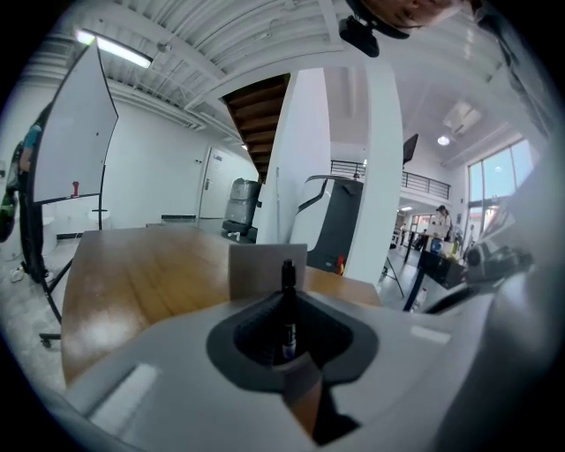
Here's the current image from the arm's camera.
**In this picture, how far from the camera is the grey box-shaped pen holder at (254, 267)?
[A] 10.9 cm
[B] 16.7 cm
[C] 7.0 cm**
[A]

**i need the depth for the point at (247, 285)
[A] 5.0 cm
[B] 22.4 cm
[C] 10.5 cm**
[C]

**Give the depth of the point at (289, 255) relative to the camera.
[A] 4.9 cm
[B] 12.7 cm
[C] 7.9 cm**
[B]

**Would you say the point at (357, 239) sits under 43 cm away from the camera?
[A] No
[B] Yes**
[A]

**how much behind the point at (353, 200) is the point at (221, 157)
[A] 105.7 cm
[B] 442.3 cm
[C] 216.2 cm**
[C]

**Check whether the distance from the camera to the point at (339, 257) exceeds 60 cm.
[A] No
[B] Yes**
[B]

